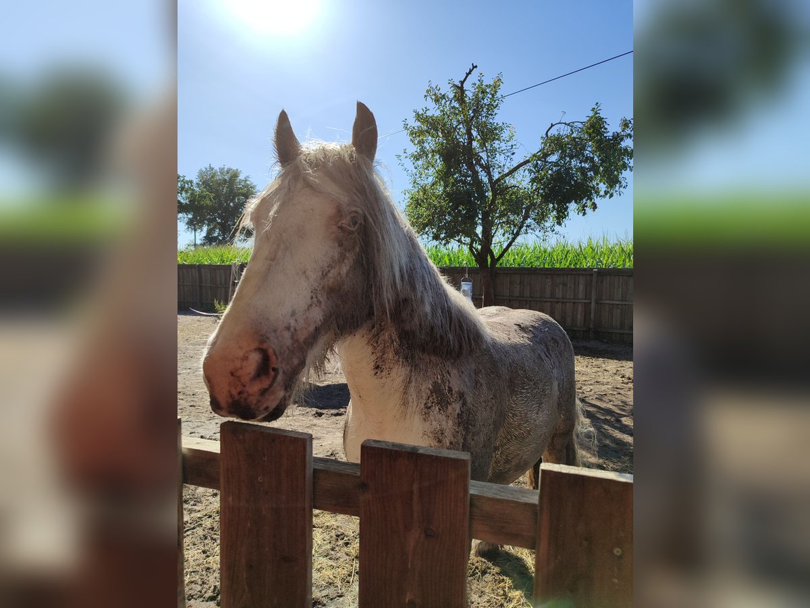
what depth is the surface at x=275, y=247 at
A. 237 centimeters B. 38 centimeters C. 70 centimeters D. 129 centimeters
D. 129 centimeters

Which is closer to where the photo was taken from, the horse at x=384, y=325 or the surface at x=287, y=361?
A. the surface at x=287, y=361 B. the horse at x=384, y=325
A. the surface at x=287, y=361

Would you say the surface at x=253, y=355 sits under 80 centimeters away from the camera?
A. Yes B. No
B. No

